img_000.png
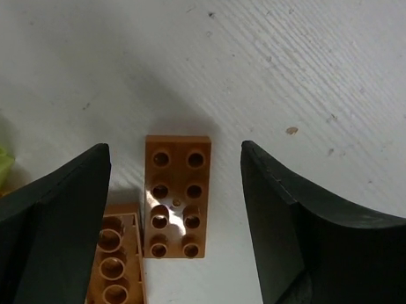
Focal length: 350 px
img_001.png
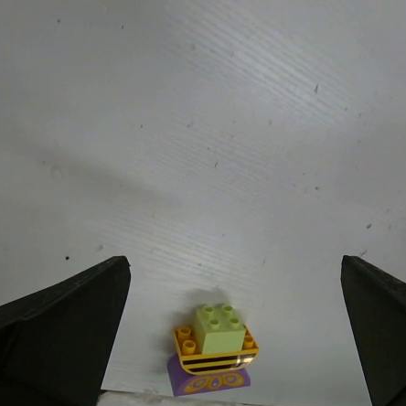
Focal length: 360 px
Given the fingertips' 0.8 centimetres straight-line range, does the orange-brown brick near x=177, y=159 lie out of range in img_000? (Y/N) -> Y
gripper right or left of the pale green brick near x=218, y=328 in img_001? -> right
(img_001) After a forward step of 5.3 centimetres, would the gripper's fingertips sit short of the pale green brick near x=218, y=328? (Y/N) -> N
